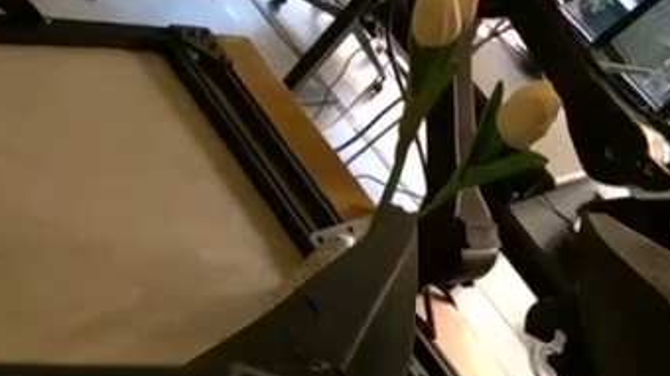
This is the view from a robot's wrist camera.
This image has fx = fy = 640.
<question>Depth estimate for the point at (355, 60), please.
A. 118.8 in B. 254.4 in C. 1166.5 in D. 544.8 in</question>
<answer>A</answer>
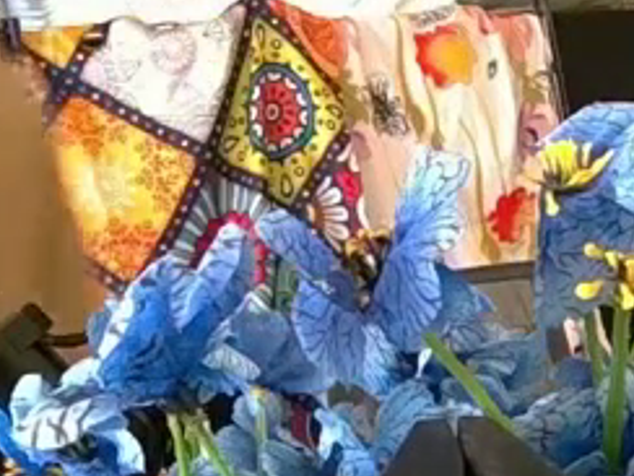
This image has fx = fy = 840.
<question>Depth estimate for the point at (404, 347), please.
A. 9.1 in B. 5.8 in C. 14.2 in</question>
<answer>B</answer>
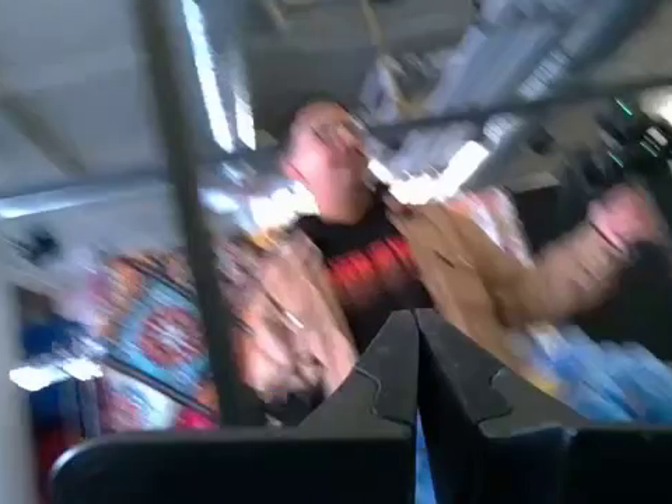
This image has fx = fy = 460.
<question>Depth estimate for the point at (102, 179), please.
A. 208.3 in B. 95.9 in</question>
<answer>B</answer>
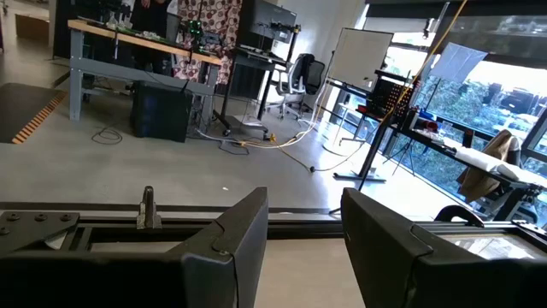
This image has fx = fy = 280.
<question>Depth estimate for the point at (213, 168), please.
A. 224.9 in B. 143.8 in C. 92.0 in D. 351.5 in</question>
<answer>C</answer>
